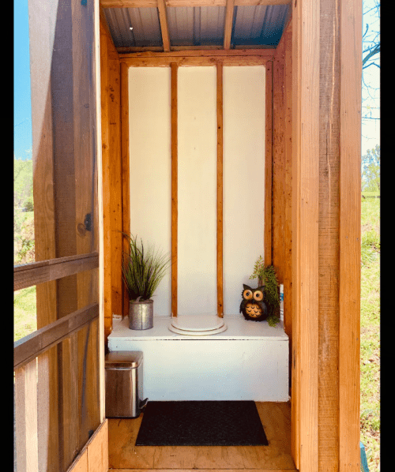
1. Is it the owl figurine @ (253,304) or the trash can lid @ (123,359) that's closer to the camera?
The trash can lid
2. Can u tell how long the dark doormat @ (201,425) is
~0.66 m
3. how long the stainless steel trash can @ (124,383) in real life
~0.38 m
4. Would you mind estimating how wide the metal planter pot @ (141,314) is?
~0.15 m
